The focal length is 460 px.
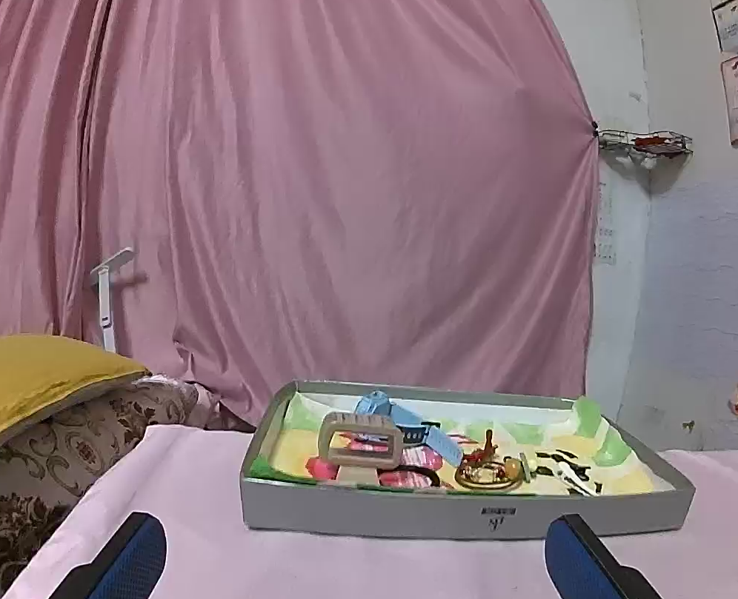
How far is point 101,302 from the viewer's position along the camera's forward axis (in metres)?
1.235

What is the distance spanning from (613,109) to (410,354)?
1107 millimetres

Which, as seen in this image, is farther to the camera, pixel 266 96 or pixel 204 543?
pixel 266 96

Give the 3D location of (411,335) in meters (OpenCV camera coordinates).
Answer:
(0.126, 0.105, 1.352)

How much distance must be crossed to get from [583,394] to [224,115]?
143.6cm

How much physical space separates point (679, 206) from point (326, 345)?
121.5cm

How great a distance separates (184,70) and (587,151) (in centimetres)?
128.0

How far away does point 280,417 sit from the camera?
421 millimetres

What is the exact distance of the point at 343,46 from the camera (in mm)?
1253

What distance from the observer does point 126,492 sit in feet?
0.897

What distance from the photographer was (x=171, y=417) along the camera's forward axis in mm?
910

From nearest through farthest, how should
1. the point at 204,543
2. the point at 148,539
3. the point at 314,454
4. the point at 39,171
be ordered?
the point at 148,539
the point at 204,543
the point at 314,454
the point at 39,171

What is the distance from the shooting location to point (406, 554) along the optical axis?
247 millimetres

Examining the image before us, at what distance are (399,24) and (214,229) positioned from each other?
859 mm

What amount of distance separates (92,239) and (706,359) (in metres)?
1.868

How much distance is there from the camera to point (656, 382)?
49.40 inches

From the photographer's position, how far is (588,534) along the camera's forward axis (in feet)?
0.285

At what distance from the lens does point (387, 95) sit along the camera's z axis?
4.171ft

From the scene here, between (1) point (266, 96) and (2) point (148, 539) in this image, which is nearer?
(2) point (148, 539)

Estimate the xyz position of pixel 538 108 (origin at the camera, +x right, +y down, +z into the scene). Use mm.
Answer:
(513, -610, 1259)

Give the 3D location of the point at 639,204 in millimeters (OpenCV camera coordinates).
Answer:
(922, -369, 1359)

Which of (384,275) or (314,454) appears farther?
(384,275)

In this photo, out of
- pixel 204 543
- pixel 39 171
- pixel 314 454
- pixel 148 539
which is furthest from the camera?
pixel 39 171
